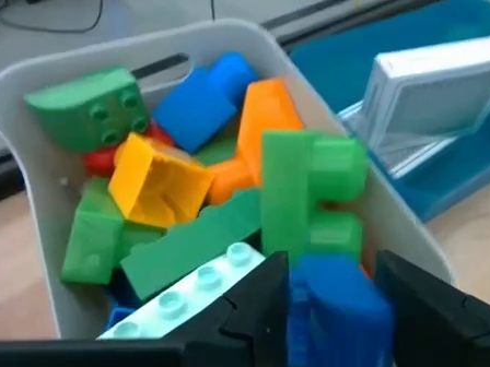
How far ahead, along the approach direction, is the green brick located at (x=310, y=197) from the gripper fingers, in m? That'd be 0.041 metres.
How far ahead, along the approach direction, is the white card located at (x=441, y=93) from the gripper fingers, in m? That'd be 0.117 metres.
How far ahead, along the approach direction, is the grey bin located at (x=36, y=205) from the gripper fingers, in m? That'd be 0.047 metres.
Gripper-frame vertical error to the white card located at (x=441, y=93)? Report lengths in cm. For the arm to point straight at the white card located at (x=441, y=93), its up/down shift in gripper coordinates is 4.4 centimetres up.
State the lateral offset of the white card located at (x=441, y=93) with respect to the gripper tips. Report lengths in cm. For the white card located at (x=441, y=93): 7.4 centimetres to the right.
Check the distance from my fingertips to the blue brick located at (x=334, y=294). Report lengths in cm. Around 1.6 centimetres to the blue brick located at (x=334, y=294).
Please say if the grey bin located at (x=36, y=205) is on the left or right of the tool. Left, judging by the image.
